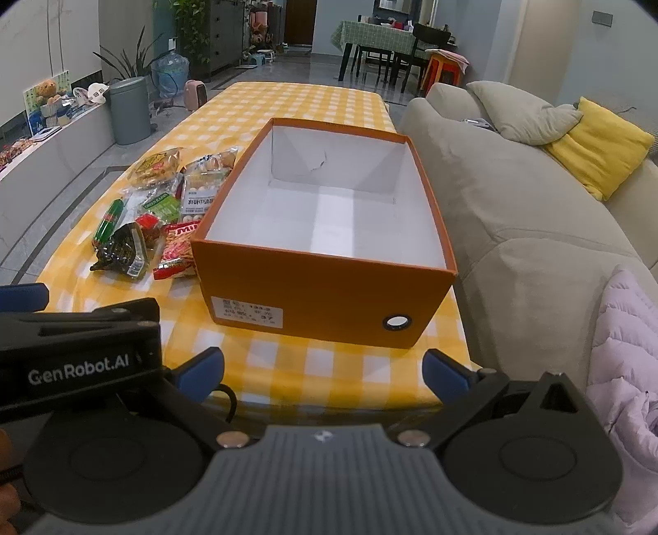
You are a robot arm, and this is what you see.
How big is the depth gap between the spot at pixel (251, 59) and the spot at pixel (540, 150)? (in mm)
2496 mm

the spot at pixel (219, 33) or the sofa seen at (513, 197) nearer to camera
the sofa seen at (513, 197)

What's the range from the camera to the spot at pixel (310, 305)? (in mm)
263 mm

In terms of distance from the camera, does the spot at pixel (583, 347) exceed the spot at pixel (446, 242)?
yes

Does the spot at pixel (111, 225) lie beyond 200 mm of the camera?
yes

